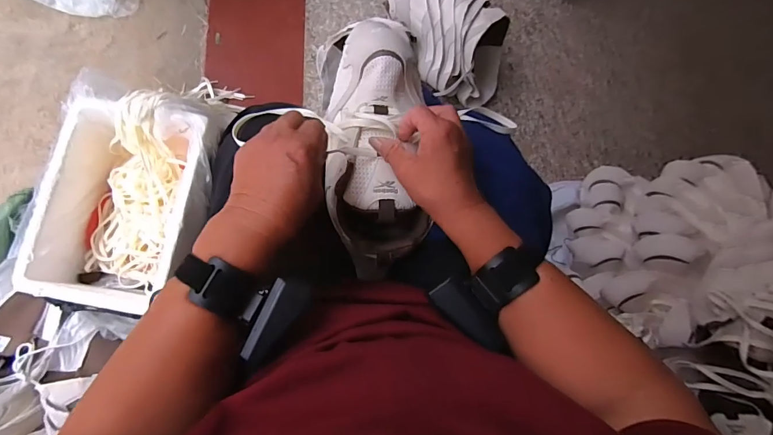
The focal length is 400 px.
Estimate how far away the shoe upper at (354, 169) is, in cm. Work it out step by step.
Endpoints: (368, 20), (381, 278)
Actual span ≈ 28.3 cm
Apparent span = √((381 - 368)² + (278 - 20)²) = 258 px
Depth = focal length · actual span / apparent span = 400 · 28.3 / 258 = 43.9 cm
